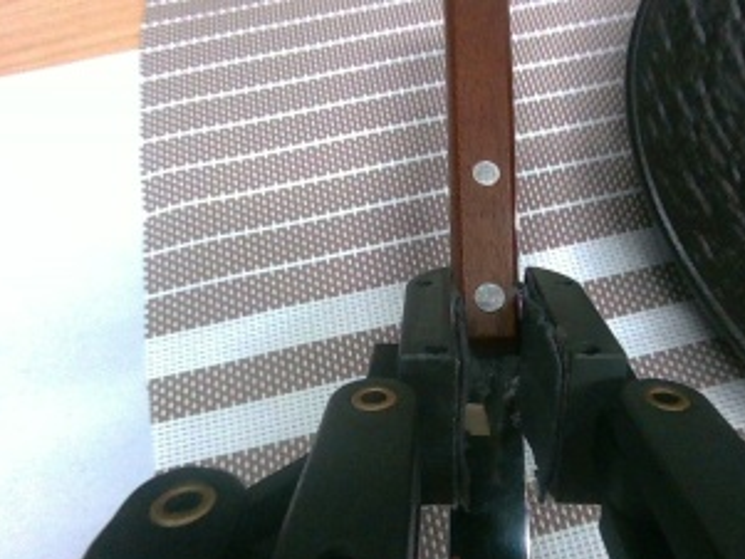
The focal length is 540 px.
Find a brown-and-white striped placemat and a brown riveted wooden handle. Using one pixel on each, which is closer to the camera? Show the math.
Brown-and-white striped placemat: at (293, 85), depth ≈ 17.0 cm
Brown riveted wooden handle: at (483, 265), depth ≈ 9.4 cm
Compare the depths: 9.4 < 17.0
Closer: brown riveted wooden handle
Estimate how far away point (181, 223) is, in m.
0.152
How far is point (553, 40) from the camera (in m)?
0.173
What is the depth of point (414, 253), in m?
0.147
